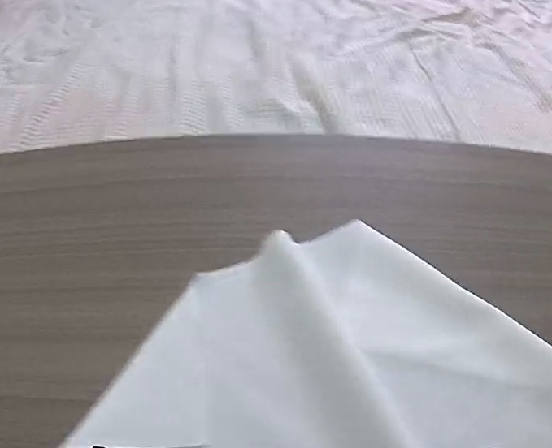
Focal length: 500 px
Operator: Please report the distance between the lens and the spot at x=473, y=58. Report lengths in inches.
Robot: around 22.4 inches
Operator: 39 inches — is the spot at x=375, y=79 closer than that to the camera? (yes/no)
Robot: yes
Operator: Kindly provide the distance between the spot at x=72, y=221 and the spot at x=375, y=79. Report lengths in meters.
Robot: around 0.376 meters
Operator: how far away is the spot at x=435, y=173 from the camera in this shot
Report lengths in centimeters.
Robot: around 24.4 centimeters
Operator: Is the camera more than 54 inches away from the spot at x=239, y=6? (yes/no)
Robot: no
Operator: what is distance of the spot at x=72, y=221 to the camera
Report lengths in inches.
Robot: around 8.7 inches
